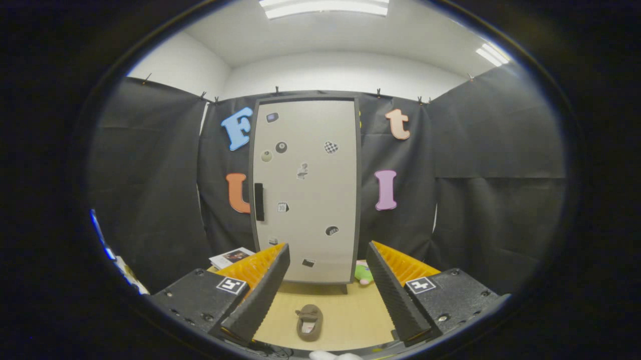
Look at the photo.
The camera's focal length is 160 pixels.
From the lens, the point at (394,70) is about 1146 mm away.
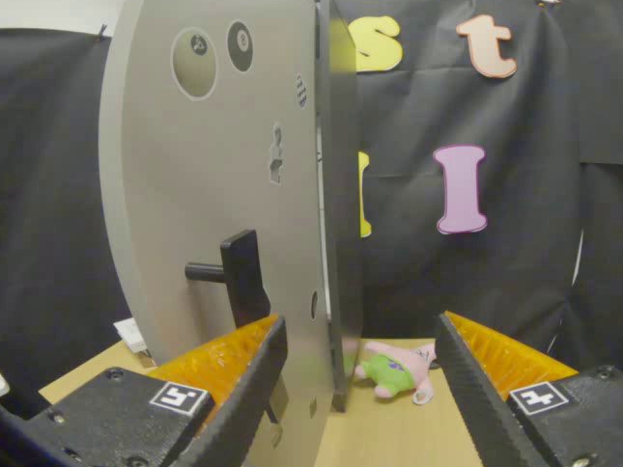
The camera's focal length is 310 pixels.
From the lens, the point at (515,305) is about 937 mm away.
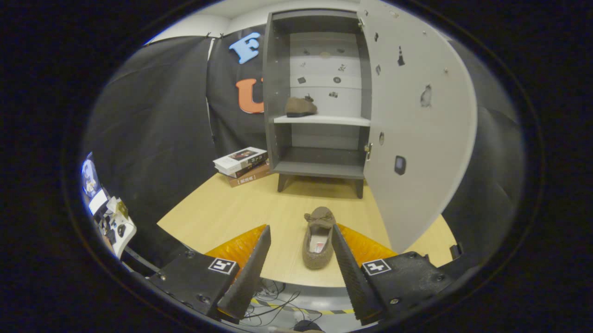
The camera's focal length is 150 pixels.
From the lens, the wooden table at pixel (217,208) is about 519 mm away.
